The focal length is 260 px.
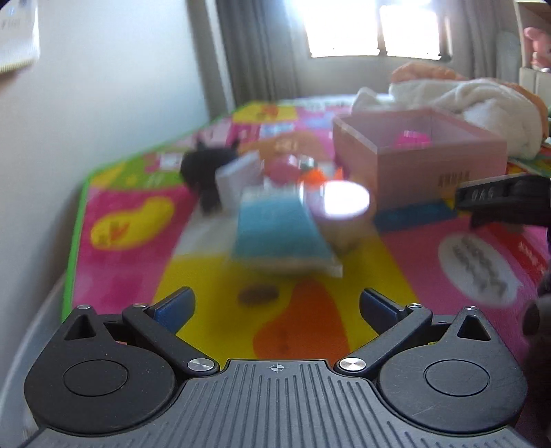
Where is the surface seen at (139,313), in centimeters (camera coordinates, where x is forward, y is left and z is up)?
(8.3, 5.2, -3.3)

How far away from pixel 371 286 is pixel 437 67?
73.6cm

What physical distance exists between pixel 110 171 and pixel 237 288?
41.1 cm

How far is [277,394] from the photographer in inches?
1.96

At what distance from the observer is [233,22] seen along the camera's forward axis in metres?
1.473

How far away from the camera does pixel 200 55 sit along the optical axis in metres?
1.059

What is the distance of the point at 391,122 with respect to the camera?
0.380 metres

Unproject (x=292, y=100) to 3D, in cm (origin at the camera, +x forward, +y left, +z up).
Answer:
(181.4, -12.6, 97.4)

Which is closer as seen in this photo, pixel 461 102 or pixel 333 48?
pixel 461 102

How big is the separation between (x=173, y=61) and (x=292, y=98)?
1208mm

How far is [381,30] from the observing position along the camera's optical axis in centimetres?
156.9

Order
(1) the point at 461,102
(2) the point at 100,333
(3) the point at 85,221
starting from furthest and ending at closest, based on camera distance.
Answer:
(1) the point at 461,102 > (3) the point at 85,221 > (2) the point at 100,333

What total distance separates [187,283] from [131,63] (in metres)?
0.676

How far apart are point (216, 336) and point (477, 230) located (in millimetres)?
252

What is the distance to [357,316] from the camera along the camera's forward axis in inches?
6.09

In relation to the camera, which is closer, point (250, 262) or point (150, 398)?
point (150, 398)

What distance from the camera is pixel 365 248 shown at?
21.2cm

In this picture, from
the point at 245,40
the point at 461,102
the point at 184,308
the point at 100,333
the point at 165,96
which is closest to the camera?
the point at 100,333

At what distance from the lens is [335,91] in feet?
5.969

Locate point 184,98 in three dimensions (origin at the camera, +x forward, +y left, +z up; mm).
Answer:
(894, 369, 514)

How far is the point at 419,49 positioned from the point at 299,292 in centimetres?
250.8

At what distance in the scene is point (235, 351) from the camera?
143mm

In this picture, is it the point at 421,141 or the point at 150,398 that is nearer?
the point at 150,398
